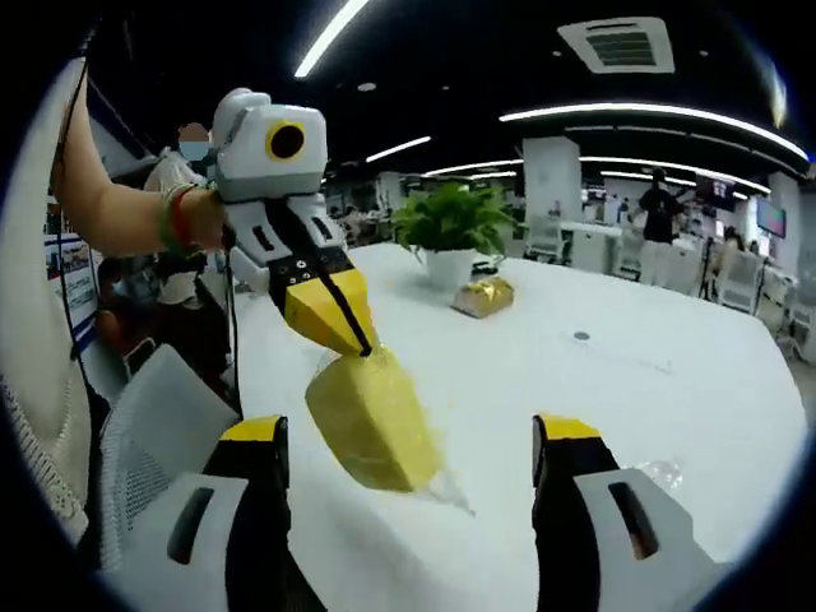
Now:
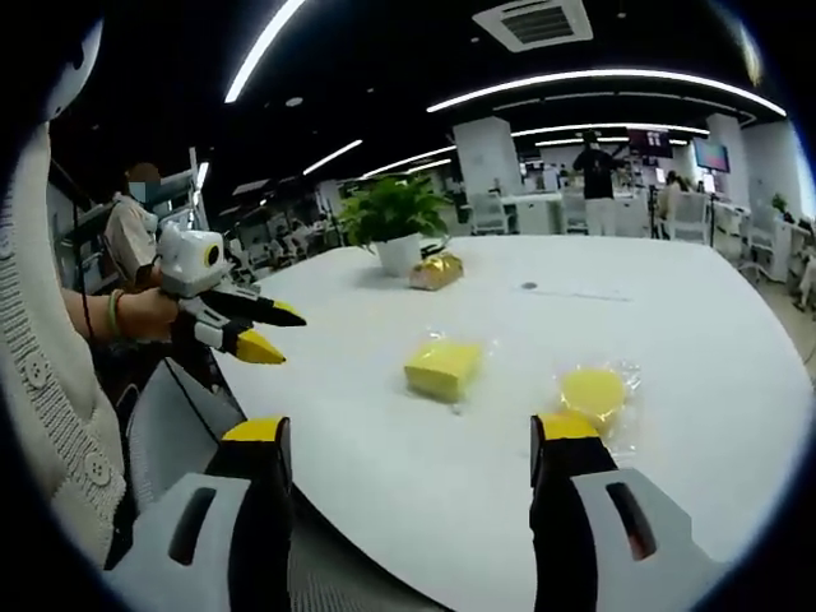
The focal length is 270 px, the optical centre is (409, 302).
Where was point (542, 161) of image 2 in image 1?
[605, 191]
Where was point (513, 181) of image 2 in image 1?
[573, 207]
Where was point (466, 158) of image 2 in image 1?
[531, 174]
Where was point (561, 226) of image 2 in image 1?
[614, 263]
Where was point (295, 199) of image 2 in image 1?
[354, 184]
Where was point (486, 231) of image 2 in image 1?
[539, 253]
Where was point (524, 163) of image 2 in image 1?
[587, 190]
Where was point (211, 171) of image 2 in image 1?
hidden
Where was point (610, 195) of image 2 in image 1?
[668, 241]
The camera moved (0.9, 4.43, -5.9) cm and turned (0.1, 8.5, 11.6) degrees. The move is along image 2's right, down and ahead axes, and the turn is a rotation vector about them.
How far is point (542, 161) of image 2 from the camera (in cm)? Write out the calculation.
Same point in image 1: (605, 191)
Lens distortion: too large to triangulate
Depth by eye ≈ 481.0 cm
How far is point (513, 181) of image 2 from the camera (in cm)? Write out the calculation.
Same point in image 1: (573, 207)
Lens distortion: too large to triangulate
Depth by eye ≈ 480.5 cm
